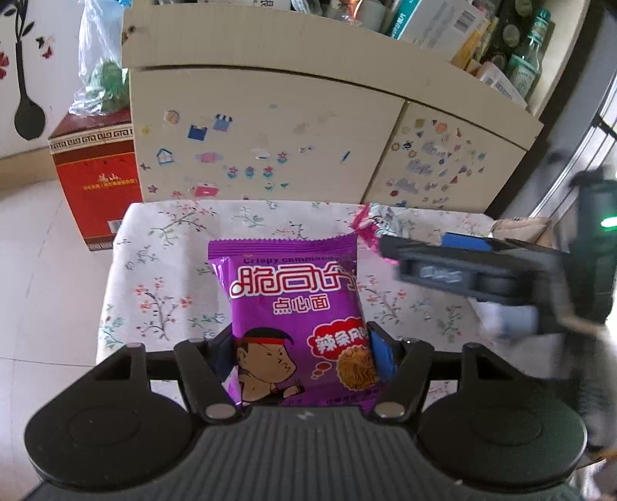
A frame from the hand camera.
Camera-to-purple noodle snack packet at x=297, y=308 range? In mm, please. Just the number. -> 130
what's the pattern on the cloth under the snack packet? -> small flowers and leafy sprigs
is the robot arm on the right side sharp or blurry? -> blurry
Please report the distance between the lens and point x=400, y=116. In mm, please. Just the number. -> 266
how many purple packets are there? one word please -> one
